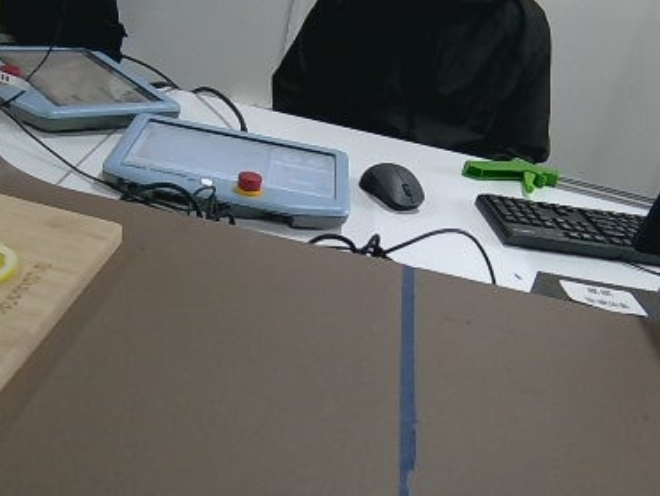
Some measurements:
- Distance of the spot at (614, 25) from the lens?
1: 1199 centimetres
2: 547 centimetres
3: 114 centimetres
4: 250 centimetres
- 4
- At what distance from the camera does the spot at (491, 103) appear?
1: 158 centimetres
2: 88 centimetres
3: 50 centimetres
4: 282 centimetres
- 1
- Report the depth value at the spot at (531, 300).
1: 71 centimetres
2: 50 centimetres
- 1
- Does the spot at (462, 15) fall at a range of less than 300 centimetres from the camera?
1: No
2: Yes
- 2
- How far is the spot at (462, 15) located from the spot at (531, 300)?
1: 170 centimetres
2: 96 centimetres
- 2
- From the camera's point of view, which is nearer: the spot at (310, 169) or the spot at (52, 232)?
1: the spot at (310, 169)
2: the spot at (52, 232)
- 2
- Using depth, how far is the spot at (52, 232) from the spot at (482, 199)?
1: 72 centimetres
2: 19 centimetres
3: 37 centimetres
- 1
